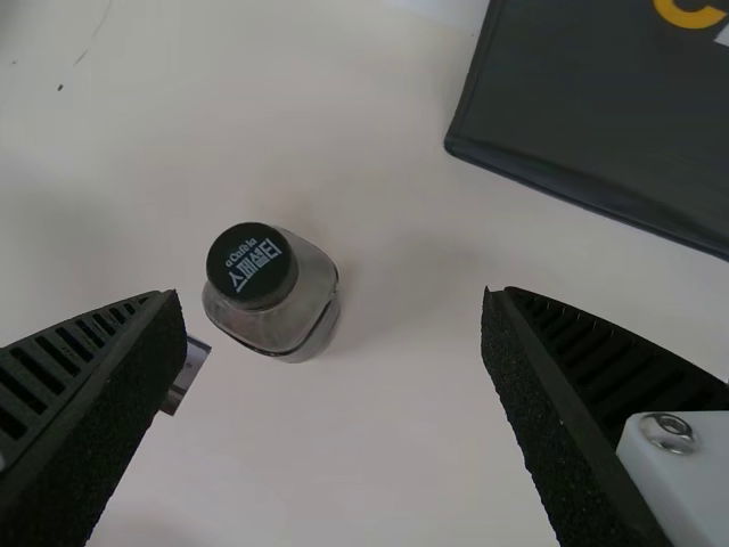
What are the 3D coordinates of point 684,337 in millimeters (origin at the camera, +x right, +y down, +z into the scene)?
(257, 52, 357)

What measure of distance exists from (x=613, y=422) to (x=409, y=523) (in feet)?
0.948

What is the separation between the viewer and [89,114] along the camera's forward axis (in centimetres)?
41.0

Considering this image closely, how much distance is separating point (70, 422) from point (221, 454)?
0.947ft

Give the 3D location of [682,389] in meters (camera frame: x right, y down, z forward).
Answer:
(0.054, 0.020, 0.075)

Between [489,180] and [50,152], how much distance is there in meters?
0.394

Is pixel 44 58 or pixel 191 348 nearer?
pixel 191 348

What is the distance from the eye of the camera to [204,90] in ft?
1.371

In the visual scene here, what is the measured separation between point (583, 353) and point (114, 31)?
0.520m

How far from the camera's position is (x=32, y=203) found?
0.385 m

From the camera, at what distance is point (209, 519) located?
31.6cm

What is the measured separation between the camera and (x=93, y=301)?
361 millimetres

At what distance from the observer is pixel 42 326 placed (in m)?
0.355

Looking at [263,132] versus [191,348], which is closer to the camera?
[191,348]

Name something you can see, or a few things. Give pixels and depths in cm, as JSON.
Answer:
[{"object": "bottle", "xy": [299, 329], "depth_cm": 23.2}]

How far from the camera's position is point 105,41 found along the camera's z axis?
17.03 inches

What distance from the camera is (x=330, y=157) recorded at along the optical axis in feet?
1.307

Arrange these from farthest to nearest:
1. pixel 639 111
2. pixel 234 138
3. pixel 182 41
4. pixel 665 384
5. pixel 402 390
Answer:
pixel 182 41 > pixel 234 138 > pixel 402 390 > pixel 639 111 > pixel 665 384
